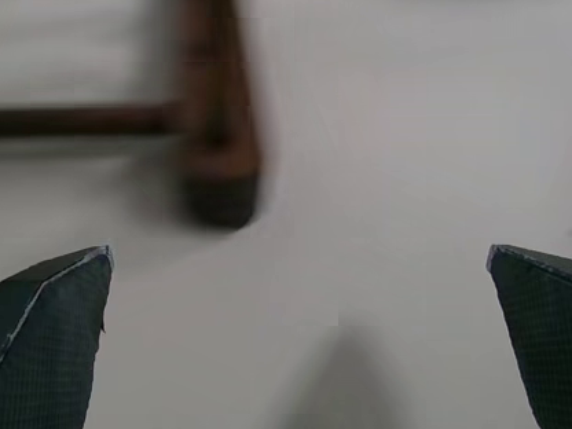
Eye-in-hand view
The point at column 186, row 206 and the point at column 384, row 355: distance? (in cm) 6.6 cm
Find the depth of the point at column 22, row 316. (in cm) 6.6 cm
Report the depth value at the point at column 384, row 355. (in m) 0.129 m
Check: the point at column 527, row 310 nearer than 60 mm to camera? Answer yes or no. no
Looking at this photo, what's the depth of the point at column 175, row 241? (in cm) 14.3 cm
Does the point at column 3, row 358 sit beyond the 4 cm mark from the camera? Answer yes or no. yes
